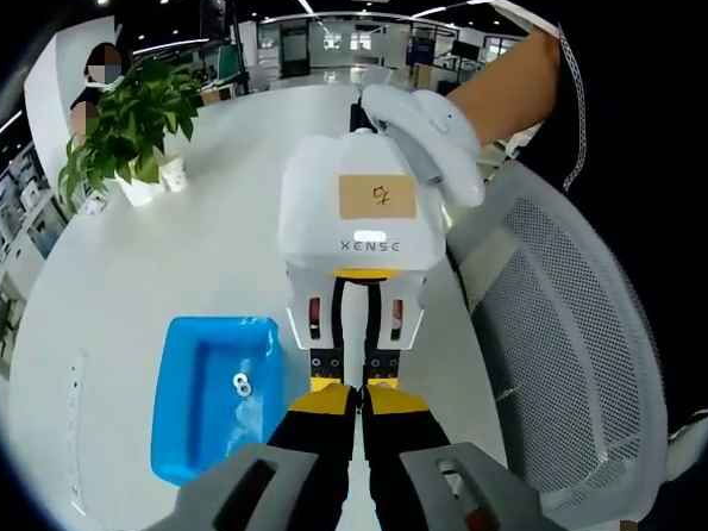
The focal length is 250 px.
Please report the distance between the lens and the spot at pixel (244,362). In mm, please. Reply in plain English. -> That's 231 mm.
How far is the spot at pixel (417,380) from me, looking through this camera? In mm, please. Reply in plain English. -> Close to 227 mm.
Guess how far the spot at pixel (236,182) is from the lens. In mm, please. Reply in plain English. -> 462 mm.
Of the spot at pixel (434,307) and the spot at pixel (433,385), which sits deeper in the scene? Reply in plain English. -> That's the spot at pixel (434,307).
Need depth of the spot at pixel (475,363) from the camera. In mm, please. Reply in plain English. -> 236 mm.
How far is the spot at pixel (421,68) from where the picture was taken? In mm, please. Reply in plain English. -> I'd say 3660 mm.
